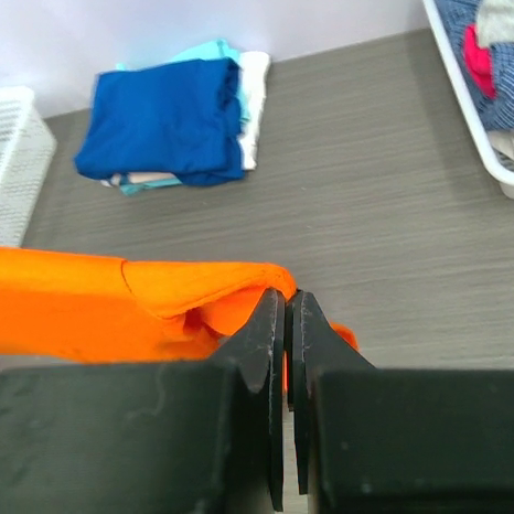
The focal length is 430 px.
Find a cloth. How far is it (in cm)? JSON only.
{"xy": [167, 117], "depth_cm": 61.3}
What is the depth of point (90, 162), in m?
0.608
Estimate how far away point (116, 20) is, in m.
0.661
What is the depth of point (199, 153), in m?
0.609
